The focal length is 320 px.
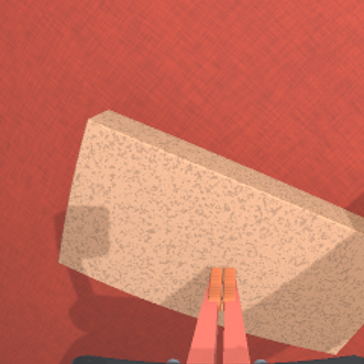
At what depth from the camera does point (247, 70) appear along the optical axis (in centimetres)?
17.9

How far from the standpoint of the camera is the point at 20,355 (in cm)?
33.3

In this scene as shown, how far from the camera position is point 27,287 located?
27.7 centimetres

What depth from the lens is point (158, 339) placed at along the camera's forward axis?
273 millimetres

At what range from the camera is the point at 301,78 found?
0.175m

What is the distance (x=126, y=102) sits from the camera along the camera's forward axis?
19.8 cm

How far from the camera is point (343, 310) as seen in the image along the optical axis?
19.3cm
